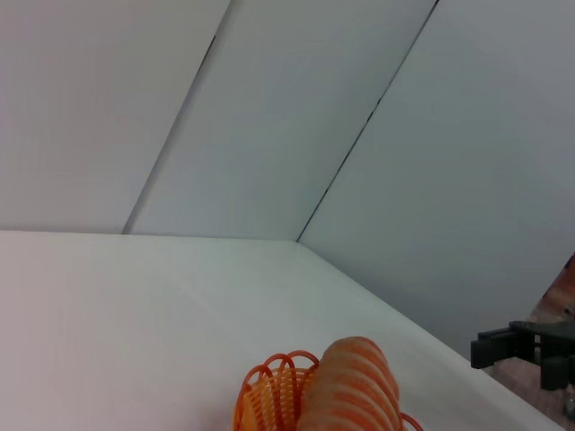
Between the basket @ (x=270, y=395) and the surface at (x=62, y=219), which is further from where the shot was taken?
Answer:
The surface at (x=62, y=219)
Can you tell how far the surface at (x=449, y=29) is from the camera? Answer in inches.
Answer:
Approximately 30.3 in
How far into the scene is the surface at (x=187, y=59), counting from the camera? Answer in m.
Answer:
Approximately 0.489 m
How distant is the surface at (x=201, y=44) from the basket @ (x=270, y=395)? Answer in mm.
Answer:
Approximately 312 mm
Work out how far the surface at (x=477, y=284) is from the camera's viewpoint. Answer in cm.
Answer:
Approximately 78.1 cm
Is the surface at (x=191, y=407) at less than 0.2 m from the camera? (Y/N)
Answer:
N
